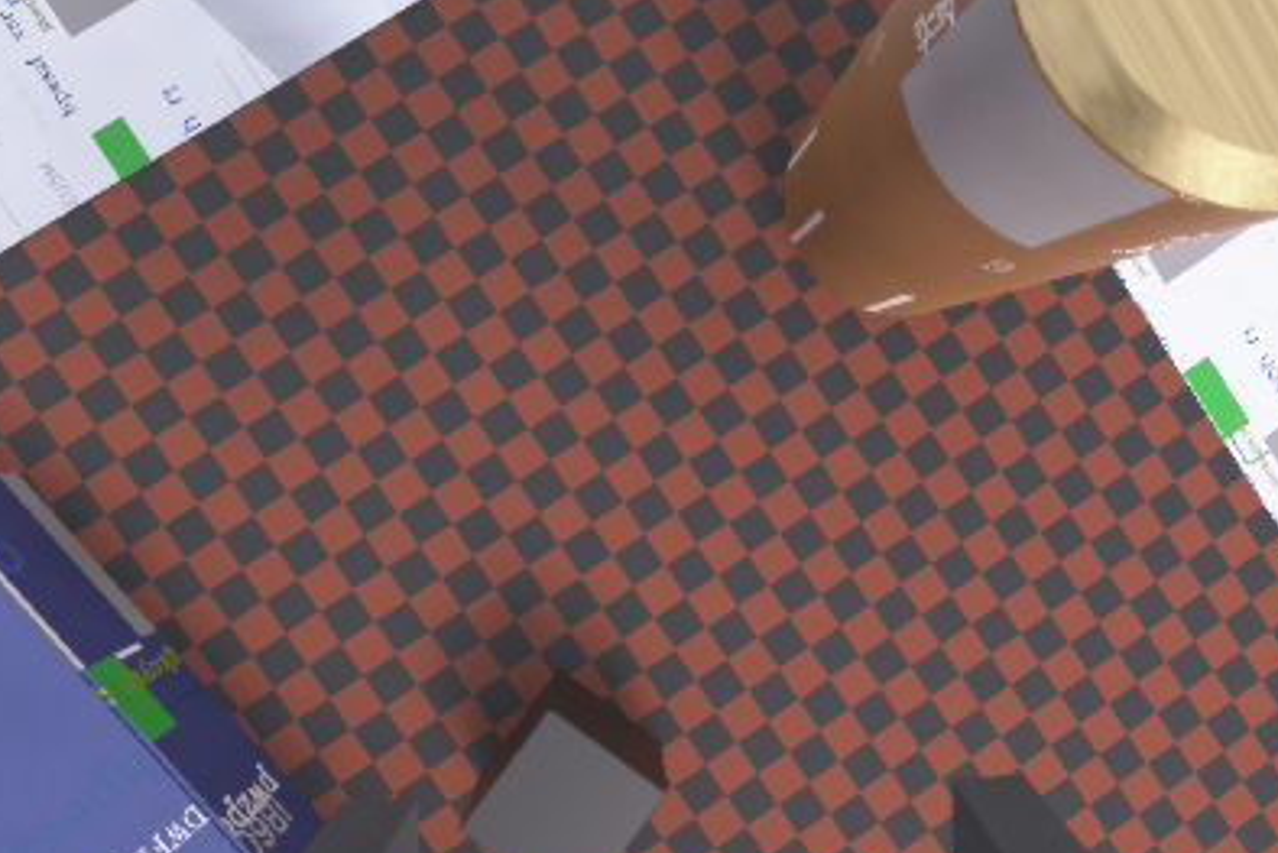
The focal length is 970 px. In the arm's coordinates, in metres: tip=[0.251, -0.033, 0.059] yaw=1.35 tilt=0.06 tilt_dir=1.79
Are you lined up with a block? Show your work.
Block: at (566, 792)
Spot straight below the gripper: (662, 667)
Error right in the image ~ -0.020 m
Error up in the image ~ -0.015 m
Image right, in the arm's axes = (cos(yaw), sin(yaw)) = (cos(1.35), sin(1.35)) = (0.219, 0.976)
Image up, in the arm's axes = (-sin(yaw), cos(yaw)) = (-0.976, 0.219)
Move = error right * image right + error up * image up = -0.020 * (0.219, 0.976) + (-0.015) * (-0.976, 0.219) = (0.010, -0.023) m
New position = tip + move = (0.251, -0.033) + (0.010, -0.023) = (0.261, -0.056) m
Length of the move = sqrt(0.010**2 + (-0.023)**2) = 0.025 m
Lined up (within 0.02 m)? 0.025 >= 0.02, so no
